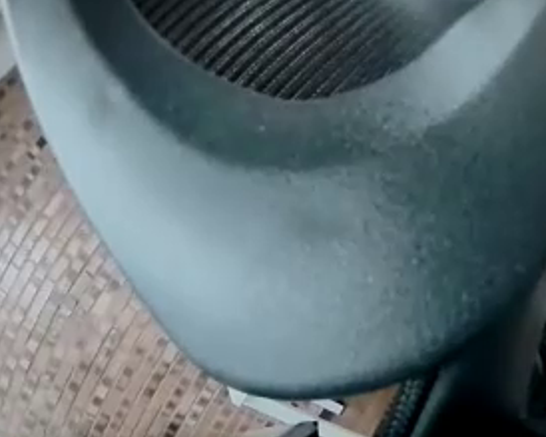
* **the spot at pixel x=192, y=402 camera depth (centimetres):** 136
* **the spot at pixel x=216, y=408 distance from viewpoint (centimetres):** 138
* **the spot at pixel x=238, y=414 depth (from camera) (centimetres):** 141
* **distance between the spot at pixel x=154, y=388 and the spot at pixel x=216, y=408 (centimetres):** 31
* **the spot at pixel x=194, y=390 camera depth (centimetres):** 137
